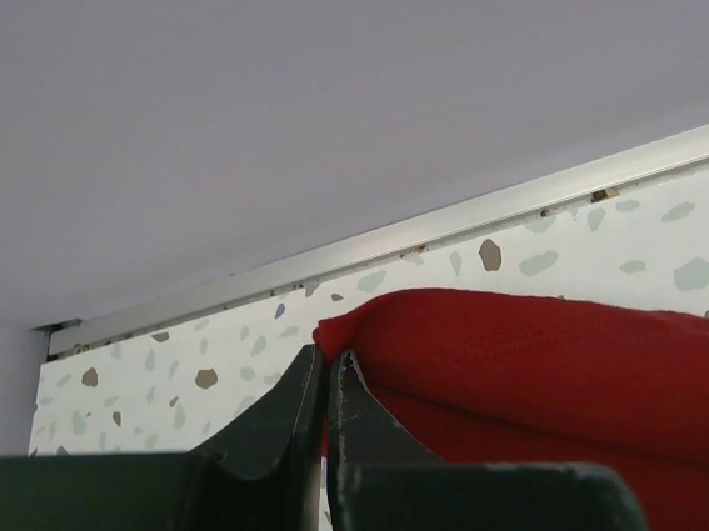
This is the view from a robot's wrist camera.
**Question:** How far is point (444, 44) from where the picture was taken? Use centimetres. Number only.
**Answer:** 21.3

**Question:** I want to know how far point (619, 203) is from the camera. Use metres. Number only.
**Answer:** 0.266

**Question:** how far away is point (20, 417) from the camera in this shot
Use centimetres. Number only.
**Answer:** 41.5

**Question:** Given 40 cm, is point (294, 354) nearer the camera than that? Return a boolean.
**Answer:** true

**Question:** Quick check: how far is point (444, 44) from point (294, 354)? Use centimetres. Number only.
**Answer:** 20.0

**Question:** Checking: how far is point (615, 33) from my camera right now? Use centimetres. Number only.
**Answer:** 21.7

